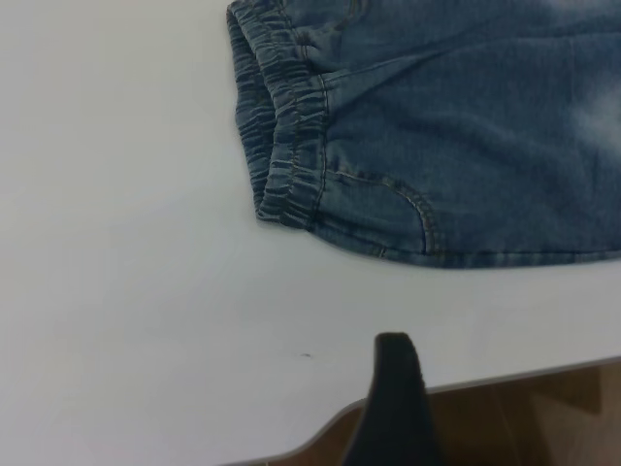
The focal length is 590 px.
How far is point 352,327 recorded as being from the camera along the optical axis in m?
0.418

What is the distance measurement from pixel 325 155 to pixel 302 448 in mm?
219

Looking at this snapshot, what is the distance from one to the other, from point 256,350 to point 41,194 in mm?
240

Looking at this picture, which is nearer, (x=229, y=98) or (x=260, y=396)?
(x=260, y=396)

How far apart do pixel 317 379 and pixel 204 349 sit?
8.3 cm

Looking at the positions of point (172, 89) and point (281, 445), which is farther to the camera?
point (172, 89)

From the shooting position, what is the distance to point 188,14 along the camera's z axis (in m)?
0.614

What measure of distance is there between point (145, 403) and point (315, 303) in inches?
5.26

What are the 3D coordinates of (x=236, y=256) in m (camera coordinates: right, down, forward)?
(-0.062, 0.013, 0.457)

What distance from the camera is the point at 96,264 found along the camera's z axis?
46.3 cm

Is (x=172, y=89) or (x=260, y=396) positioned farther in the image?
(x=172, y=89)

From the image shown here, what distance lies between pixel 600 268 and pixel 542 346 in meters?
0.078

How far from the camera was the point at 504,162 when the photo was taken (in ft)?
1.539

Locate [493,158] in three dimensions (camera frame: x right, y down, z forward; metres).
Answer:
(0.139, -0.064, 0.471)

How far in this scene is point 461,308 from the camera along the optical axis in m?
0.420

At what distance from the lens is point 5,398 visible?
1.342ft

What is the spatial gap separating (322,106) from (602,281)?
0.248 metres

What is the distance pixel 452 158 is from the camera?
18.57 inches

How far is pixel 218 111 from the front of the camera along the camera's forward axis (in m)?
0.543

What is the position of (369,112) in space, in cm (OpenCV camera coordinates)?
(4.2, -10.5, 48.6)

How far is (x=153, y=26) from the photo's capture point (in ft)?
1.994
